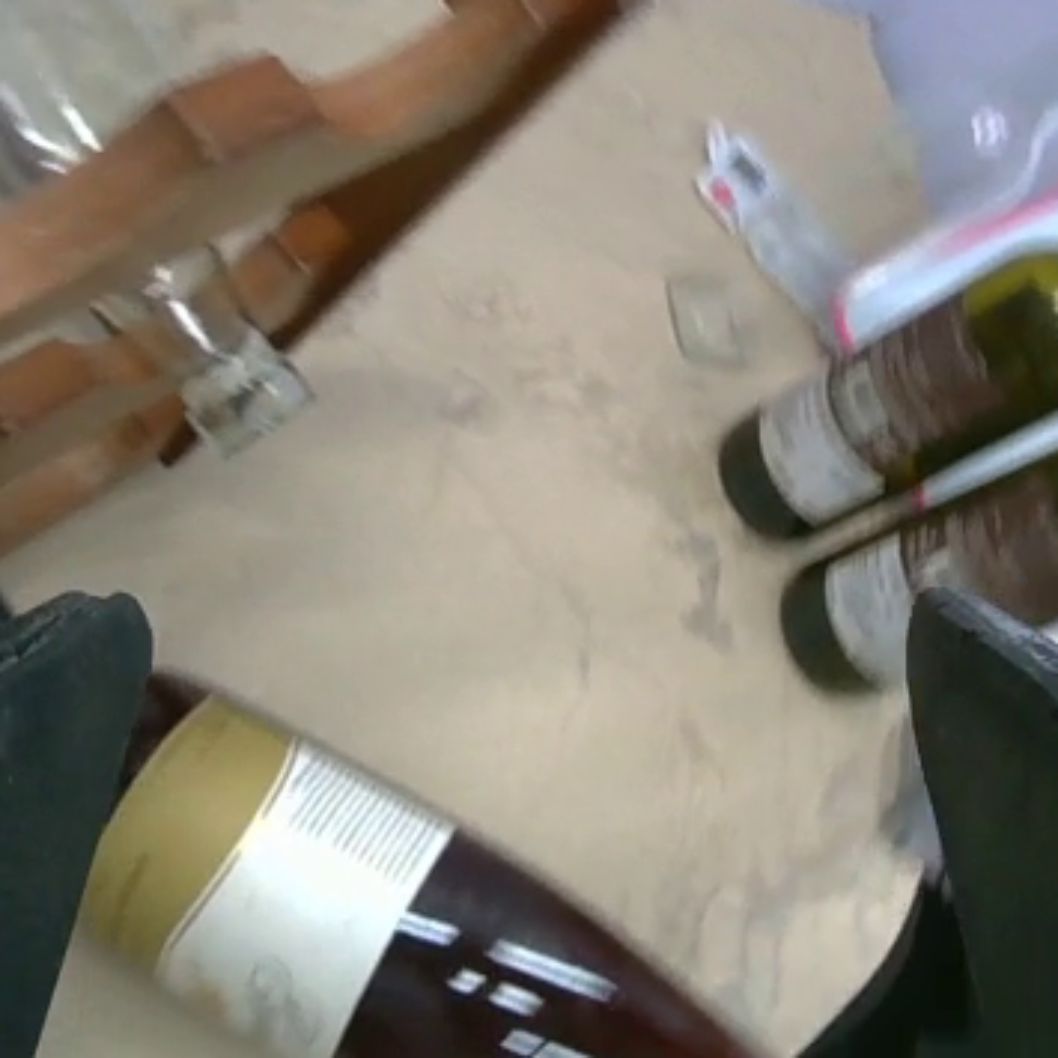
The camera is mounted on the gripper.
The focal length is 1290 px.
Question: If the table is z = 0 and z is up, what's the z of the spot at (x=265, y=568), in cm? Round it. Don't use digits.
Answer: Zero centimetres

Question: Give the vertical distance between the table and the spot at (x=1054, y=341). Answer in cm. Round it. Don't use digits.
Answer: Nineteen centimetres

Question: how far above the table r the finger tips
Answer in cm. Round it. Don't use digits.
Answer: Thirty centimetres

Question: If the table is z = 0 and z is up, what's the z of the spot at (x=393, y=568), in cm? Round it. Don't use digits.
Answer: Zero centimetres

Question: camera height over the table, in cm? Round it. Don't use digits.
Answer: Forty-two centimetres

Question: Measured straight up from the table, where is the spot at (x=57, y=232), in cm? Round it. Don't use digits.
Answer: Twenty-four centimetres

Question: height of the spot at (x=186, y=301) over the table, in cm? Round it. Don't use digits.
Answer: Fifteen centimetres

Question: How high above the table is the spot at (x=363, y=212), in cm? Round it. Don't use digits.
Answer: Sixteen centimetres

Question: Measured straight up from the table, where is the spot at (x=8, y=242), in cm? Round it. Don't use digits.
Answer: Twenty-four centimetres

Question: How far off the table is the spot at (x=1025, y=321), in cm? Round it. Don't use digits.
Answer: Eighteen centimetres

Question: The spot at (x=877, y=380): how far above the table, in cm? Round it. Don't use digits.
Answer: Eleven centimetres

